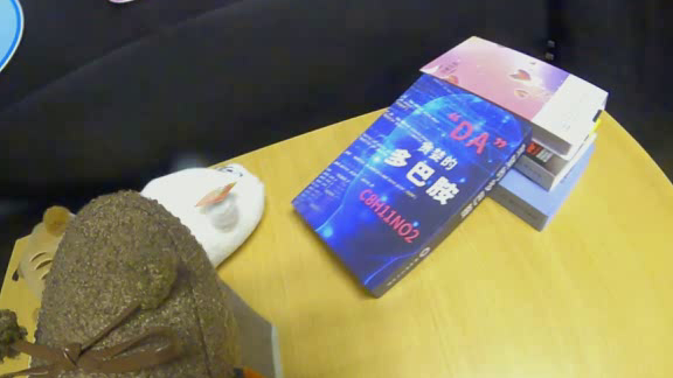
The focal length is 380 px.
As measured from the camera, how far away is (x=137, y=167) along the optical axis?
2.127ft

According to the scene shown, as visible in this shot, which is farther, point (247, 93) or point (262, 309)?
point (247, 93)

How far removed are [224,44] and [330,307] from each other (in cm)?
46.7

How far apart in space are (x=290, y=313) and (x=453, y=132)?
0.310 meters

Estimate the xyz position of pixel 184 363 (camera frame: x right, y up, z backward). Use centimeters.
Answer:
(-4.5, -6.4, -10.2)

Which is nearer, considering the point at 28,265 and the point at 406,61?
the point at 28,265

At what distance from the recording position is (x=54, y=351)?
86 mm

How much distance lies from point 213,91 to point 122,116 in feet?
0.538

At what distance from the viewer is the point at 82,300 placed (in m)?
0.106

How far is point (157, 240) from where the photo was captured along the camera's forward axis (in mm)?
136

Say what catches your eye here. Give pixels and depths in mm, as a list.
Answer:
- wooden table [519, 345]: 338 mm
- blue book [414, 182]: 430 mm
- brown shoe [127, 322]: 104 mm
- thin brown bow [75, 363]: 85 mm

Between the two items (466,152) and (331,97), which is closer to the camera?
(466,152)

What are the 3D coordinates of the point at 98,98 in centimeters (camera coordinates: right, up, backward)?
(-37.5, 18.3, -52.5)

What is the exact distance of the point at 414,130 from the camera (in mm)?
468

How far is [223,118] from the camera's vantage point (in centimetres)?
64.5

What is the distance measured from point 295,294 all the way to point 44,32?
1.856ft

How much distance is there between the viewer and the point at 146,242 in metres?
0.133

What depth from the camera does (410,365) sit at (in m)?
0.351
